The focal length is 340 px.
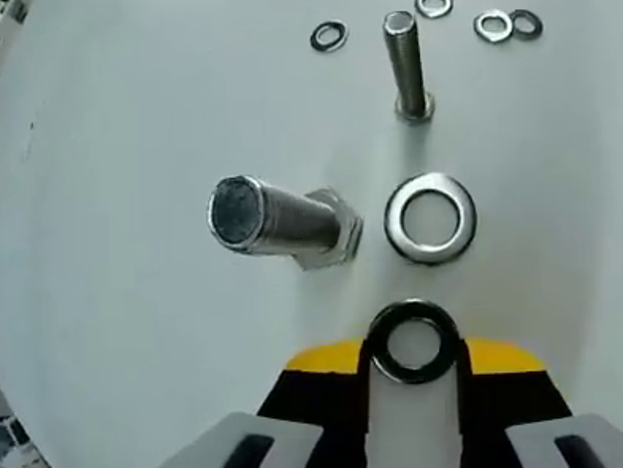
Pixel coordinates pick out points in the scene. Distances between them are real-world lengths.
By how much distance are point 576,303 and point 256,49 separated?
0.20 metres

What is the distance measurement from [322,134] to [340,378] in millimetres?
104

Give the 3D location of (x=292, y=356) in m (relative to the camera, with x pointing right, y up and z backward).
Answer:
(-0.011, -0.056, -0.148)

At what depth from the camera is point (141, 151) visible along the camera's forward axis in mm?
192

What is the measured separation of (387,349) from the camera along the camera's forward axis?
129mm

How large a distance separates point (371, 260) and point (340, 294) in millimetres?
20

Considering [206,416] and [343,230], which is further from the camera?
[206,416]

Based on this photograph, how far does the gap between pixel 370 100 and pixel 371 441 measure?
0.516 feet

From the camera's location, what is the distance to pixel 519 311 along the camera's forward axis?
11.4cm

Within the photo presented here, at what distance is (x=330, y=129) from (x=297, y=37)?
6.0cm

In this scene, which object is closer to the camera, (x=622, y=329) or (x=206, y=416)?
(x=622, y=329)

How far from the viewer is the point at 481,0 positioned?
4.83 inches

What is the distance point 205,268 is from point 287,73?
10.6 cm

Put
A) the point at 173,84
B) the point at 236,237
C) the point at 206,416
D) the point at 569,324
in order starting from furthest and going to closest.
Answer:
the point at 173,84
the point at 206,416
the point at 569,324
the point at 236,237

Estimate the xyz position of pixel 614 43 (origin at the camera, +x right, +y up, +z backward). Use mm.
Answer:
(146, 95, -95)

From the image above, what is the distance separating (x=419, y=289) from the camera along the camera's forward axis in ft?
0.42

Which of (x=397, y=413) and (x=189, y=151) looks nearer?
(x=397, y=413)

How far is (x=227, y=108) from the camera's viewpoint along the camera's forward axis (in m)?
0.17

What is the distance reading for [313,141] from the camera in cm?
14.9

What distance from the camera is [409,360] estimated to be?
12.9cm

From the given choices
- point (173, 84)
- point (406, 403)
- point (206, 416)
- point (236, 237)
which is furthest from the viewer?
point (173, 84)

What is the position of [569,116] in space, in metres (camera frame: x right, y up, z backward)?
(0.110, 0.050, -0.107)

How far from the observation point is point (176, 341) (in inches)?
6.84
